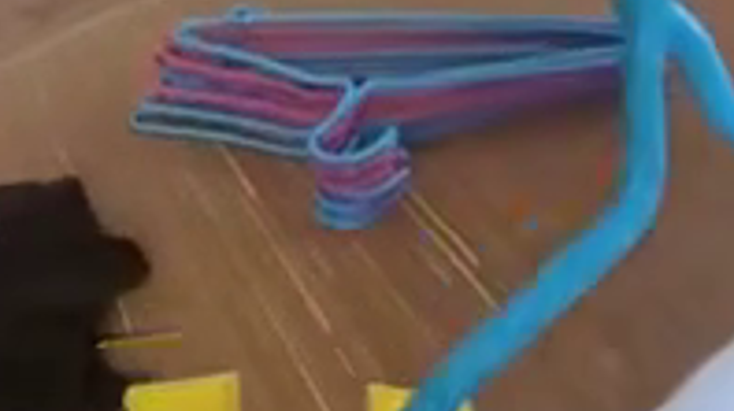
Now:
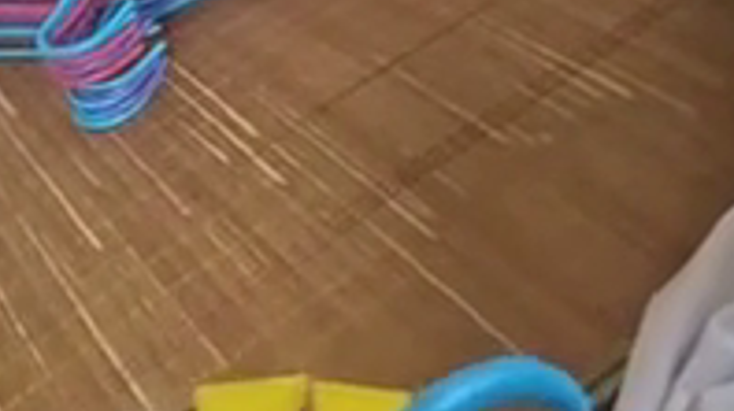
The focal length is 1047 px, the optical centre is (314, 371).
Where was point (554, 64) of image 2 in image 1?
out of view
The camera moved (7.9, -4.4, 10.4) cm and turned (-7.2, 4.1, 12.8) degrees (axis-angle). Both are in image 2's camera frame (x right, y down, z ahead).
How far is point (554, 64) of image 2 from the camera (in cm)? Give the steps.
In image 1: out of view, so can't triangulate
Estimated depth ≈ 65.0 cm
